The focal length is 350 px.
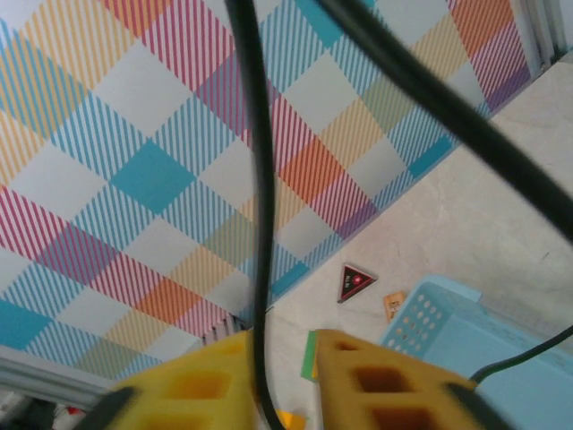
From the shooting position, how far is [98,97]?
439mm

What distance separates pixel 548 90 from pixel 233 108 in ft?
1.534

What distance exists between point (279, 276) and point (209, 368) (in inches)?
24.30

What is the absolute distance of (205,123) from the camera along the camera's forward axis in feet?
1.614

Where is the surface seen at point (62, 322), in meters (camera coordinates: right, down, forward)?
(-0.374, 0.180, 0.593)

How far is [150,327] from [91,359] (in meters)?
0.128

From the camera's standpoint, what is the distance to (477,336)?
39.2 centimetres

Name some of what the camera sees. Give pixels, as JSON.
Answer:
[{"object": "black cable", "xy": [258, 179]}]

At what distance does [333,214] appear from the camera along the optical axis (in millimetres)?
641

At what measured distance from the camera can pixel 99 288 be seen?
0.580m

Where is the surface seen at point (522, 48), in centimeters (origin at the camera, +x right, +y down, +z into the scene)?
(39.9, -27.8, 57.9)

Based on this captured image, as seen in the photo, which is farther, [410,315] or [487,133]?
[410,315]

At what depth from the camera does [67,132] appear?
449mm

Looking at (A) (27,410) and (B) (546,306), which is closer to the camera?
(B) (546,306)

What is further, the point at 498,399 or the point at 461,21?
the point at 461,21

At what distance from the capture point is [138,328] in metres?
0.649

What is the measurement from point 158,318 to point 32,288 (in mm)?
206

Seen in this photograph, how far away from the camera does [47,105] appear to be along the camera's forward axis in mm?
427
